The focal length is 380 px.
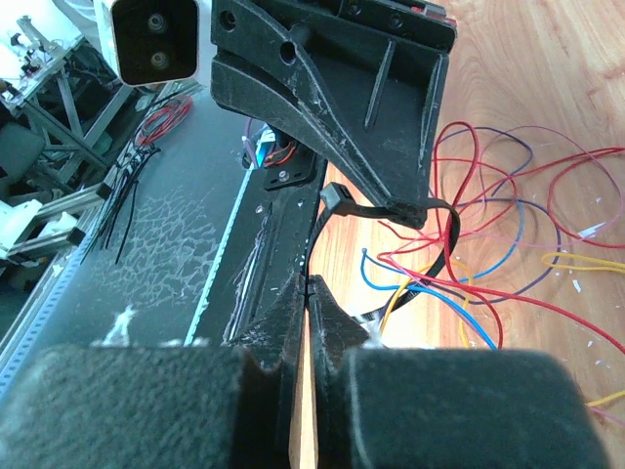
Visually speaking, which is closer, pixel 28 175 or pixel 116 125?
pixel 28 175

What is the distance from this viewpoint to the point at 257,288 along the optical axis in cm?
39.0

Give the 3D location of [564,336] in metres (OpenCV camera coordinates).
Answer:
(0.156, 0.064, 0.229)

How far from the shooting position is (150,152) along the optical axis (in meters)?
0.760

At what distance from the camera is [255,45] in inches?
6.10

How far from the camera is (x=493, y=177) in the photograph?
0.321 metres

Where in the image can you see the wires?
(515, 241)

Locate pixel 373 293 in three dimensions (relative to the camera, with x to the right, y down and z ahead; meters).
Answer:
(0.053, 0.051, 0.314)

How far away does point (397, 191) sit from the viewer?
122 millimetres

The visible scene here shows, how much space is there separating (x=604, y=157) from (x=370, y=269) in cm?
19.6

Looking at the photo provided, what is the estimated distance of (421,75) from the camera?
15.9 centimetres

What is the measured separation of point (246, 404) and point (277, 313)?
6.7 cm

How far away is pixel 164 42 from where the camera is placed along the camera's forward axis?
185mm

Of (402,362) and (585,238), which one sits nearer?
(402,362)

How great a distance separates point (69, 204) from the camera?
0.795 m

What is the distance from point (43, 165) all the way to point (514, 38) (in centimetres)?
344.5

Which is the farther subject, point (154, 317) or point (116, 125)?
point (116, 125)

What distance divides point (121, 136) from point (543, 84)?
3.831 m
